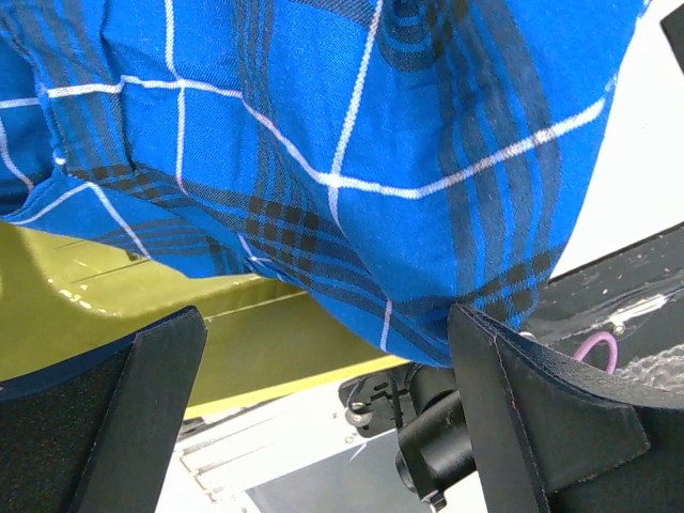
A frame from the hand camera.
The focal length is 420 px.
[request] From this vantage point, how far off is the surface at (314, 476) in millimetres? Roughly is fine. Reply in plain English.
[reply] From the lens, the surface at (314, 476) is about 466 millimetres away.
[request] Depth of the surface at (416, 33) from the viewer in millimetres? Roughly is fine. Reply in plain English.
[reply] The camera is separated from the surface at (416, 33) by 136 millimetres.
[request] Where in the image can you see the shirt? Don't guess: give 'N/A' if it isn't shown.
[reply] (321, 139)
